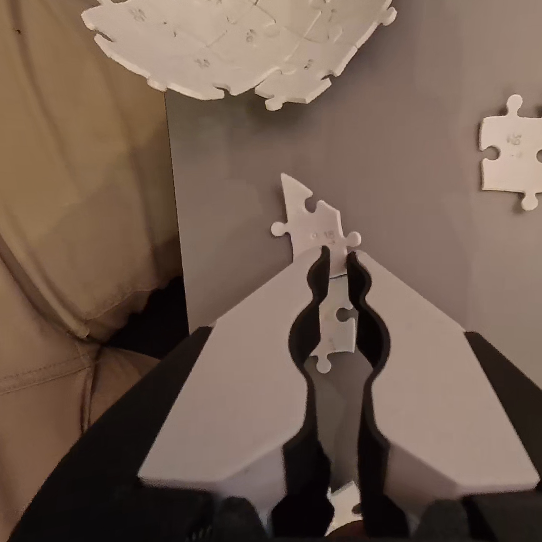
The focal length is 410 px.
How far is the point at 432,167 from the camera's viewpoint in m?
0.151

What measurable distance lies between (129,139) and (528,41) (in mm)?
189

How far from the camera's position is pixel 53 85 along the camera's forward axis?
0.731 ft

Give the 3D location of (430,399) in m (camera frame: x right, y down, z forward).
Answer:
(0.031, 0.025, 0.072)

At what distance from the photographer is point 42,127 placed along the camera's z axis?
0.224 meters

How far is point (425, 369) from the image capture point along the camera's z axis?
0.079 m

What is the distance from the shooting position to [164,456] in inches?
2.73

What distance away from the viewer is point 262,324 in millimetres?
97

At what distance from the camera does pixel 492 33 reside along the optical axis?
14.7 cm

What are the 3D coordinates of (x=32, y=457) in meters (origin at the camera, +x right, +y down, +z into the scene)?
(-0.116, 0.095, 0.224)

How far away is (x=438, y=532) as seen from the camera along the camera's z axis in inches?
2.02

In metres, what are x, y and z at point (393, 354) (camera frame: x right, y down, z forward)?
(0.027, 0.018, 0.084)

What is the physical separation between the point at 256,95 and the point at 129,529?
15.1 centimetres

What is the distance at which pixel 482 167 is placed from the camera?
146mm
